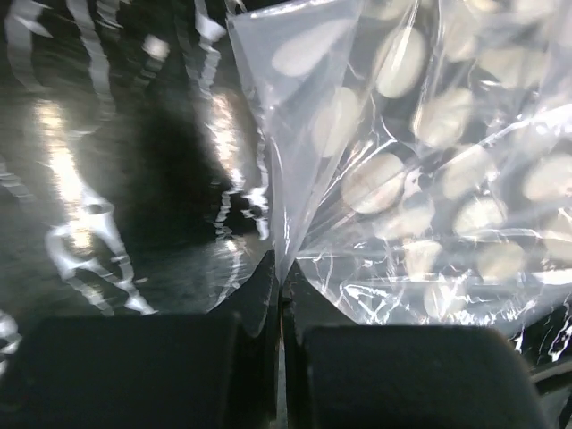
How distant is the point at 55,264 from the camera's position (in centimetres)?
14.0

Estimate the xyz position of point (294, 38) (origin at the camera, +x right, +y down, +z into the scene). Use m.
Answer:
(0.003, -0.069, 0.134)

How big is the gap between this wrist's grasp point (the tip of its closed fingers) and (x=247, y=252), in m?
0.026

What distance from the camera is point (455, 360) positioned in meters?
0.031

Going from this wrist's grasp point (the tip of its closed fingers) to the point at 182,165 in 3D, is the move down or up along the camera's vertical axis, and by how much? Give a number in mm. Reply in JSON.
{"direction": "up", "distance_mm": 41}

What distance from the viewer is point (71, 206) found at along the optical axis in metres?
0.134

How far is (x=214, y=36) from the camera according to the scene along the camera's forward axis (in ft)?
0.428

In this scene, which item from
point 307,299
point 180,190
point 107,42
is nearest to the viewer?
point 307,299

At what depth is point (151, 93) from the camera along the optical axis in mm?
130

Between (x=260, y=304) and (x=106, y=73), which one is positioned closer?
(x=260, y=304)

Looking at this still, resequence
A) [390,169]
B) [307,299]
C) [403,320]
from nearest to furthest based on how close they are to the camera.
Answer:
1. [307,299]
2. [390,169]
3. [403,320]

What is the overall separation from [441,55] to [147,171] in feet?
0.455

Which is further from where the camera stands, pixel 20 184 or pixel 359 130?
pixel 359 130

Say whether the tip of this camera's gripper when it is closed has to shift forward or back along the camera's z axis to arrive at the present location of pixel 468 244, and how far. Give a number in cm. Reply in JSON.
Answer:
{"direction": "forward", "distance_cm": 5.9}

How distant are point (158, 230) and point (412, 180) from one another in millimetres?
125

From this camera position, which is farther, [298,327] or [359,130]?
[359,130]

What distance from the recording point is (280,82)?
0.456 feet

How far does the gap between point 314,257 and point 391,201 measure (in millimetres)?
49

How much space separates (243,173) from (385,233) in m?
0.083

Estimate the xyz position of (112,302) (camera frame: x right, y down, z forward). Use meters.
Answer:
(-0.078, 0.038, 0.154)

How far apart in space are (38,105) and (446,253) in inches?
8.21

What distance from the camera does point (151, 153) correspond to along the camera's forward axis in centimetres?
13.8

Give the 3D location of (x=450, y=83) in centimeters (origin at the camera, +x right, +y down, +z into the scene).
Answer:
(7.7, -6.4, 16.3)

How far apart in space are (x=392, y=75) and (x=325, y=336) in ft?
0.476

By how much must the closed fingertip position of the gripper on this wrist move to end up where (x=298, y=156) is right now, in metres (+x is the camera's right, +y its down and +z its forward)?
(0.007, -0.046, 0.002)

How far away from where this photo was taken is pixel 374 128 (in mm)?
159

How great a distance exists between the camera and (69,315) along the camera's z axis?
5.88 inches
